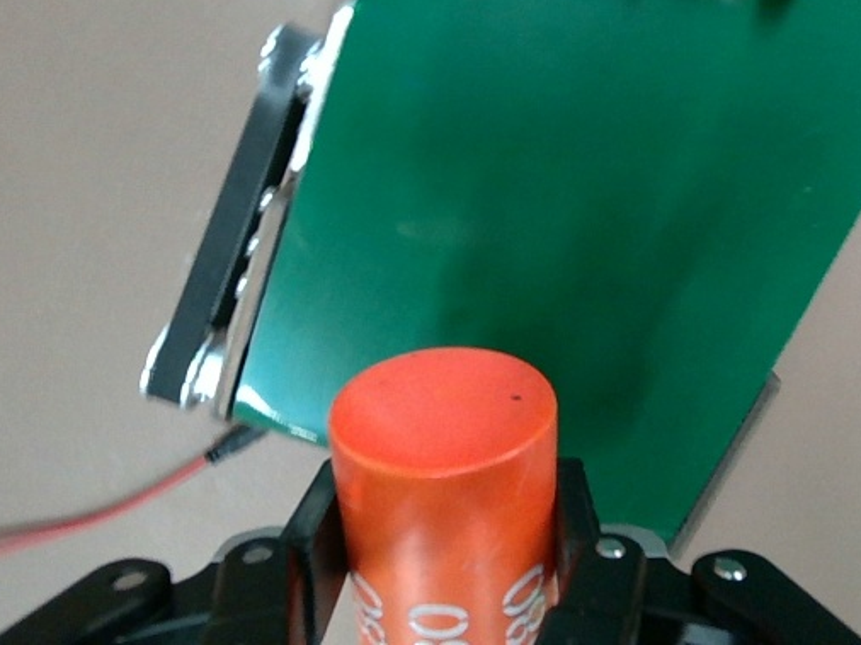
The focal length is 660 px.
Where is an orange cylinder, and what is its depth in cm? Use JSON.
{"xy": [446, 431], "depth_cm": 12.1}
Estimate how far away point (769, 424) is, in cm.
28.0
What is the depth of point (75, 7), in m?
0.235
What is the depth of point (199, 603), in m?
0.107
